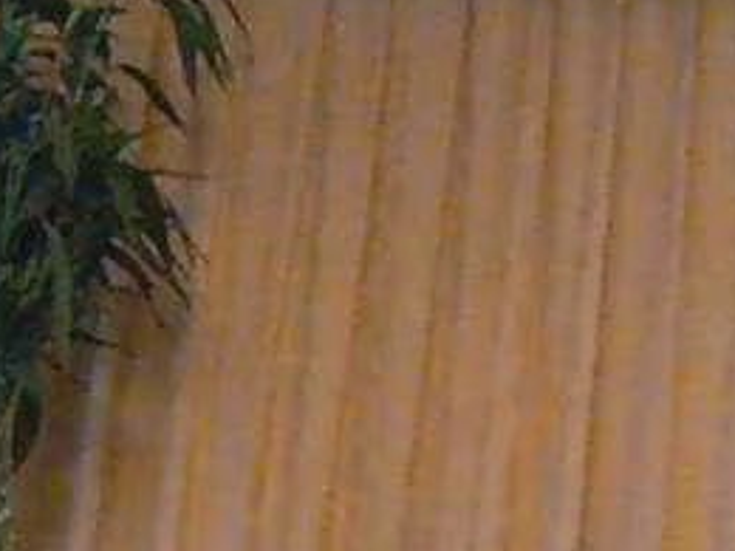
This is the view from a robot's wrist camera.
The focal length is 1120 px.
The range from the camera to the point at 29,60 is 2112 millimeters.
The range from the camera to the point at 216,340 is 2510 millimeters.
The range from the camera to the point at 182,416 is 2482 millimeters.
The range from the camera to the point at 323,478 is 2413 millimeters.
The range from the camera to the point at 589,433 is 2343 millimeters.
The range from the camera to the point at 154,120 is 2620 millimeters.
